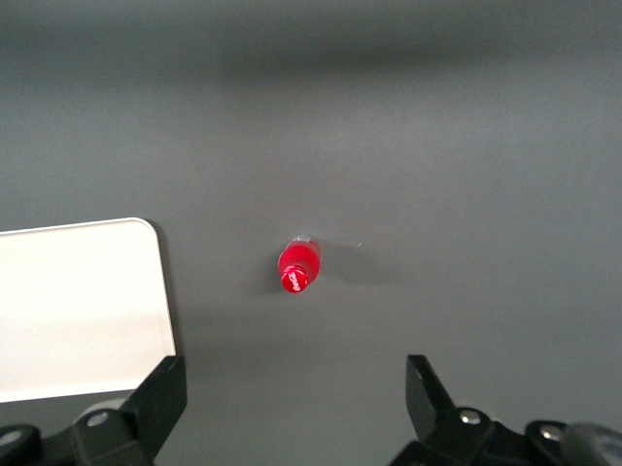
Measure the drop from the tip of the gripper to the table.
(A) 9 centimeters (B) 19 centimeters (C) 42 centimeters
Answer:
C
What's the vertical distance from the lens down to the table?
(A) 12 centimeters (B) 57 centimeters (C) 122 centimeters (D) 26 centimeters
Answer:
B
